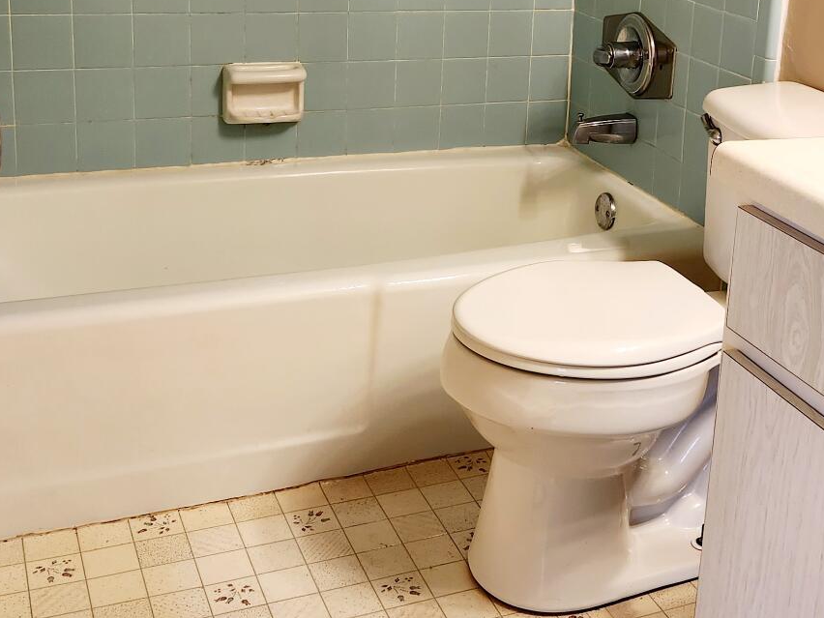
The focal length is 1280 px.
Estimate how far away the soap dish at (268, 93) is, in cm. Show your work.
Edges: (219, 93), (304, 93)
True size ≈ 17.6 cm
Size in the image = 304 - 219 = 85 px
Depth = focal length × true size / size in the image = 1280 × 17.6 / 85 = 265.0 cm
